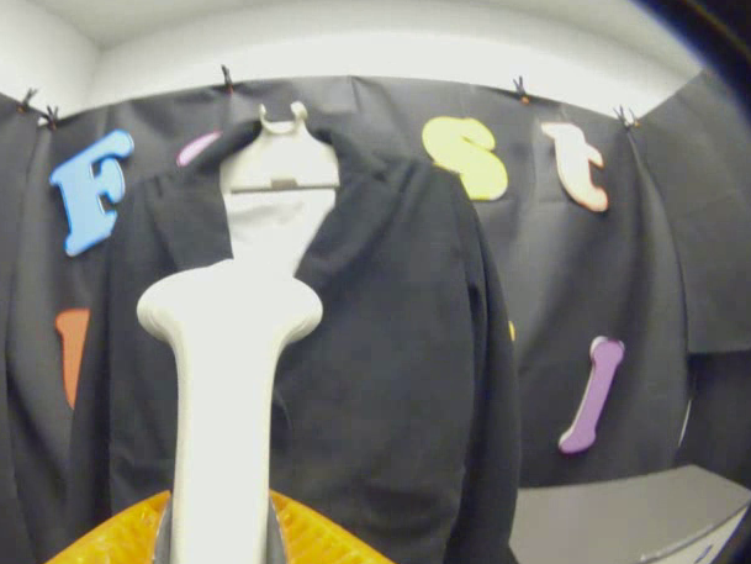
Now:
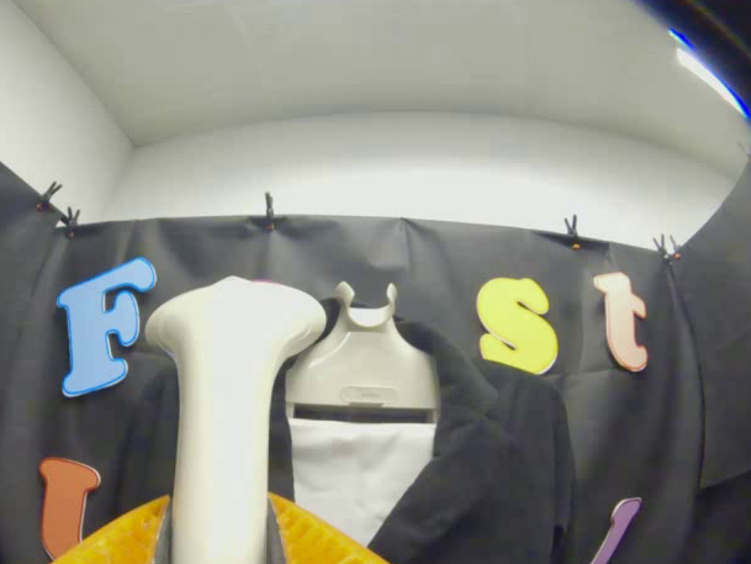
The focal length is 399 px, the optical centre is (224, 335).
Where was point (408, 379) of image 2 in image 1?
[317, 164]
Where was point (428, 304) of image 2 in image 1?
[377, 140]
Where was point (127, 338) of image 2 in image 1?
[115, 197]
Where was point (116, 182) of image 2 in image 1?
[89, 77]
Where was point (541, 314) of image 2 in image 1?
[489, 149]
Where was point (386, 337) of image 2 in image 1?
[298, 138]
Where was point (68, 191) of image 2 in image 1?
[45, 93]
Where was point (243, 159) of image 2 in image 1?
[201, 45]
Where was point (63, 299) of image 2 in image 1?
[55, 177]
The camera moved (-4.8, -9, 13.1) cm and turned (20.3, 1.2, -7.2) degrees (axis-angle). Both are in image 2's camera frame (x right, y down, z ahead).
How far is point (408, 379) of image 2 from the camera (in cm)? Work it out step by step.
Match in image 1: (317, 164)
Lens distortion: too large to triangulate
Depth ≈ 30.5 cm
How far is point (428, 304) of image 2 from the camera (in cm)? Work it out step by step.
Match in image 1: (377, 140)
Lens distortion: too large to triangulate
Depth ≈ 75.3 cm
